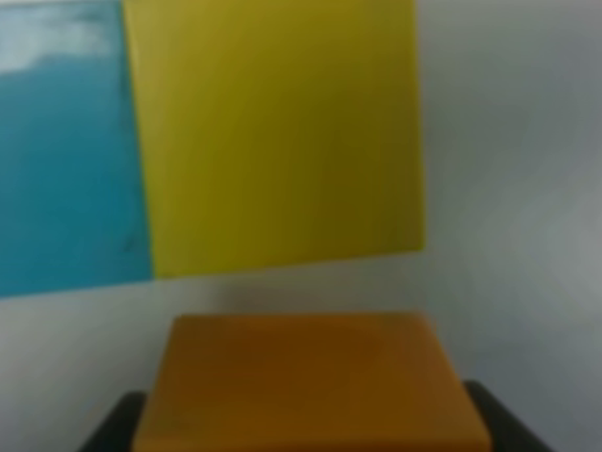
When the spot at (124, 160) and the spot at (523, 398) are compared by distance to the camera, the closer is the spot at (124, 160).
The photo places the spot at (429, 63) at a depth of 15.7 cm.
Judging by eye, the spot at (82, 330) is 15.2 cm from the camera.
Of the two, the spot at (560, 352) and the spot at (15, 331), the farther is the spot at (560, 352).
